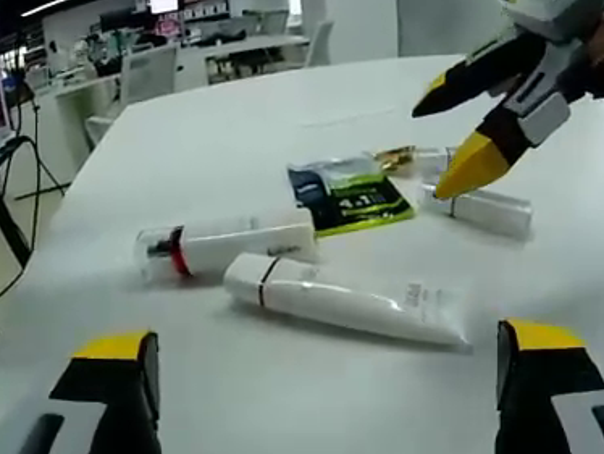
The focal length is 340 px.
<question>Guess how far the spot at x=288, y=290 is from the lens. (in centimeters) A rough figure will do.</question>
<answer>25 centimeters</answer>
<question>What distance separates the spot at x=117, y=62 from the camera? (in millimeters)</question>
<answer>2136 millimeters</answer>
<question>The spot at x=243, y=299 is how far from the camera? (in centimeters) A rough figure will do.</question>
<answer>26 centimeters</answer>
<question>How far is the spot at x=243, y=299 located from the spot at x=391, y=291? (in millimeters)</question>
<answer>113 millimeters</answer>
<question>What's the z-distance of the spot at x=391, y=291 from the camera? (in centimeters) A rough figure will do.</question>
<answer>24 centimeters</answer>
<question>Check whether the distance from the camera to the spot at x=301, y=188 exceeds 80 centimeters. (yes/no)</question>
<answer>No</answer>
